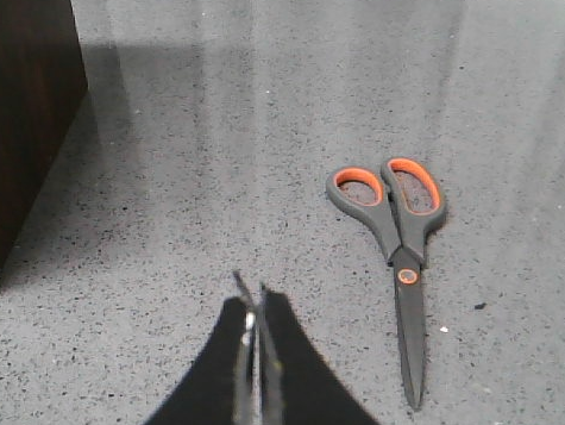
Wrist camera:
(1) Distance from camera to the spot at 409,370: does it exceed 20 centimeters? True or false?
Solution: true
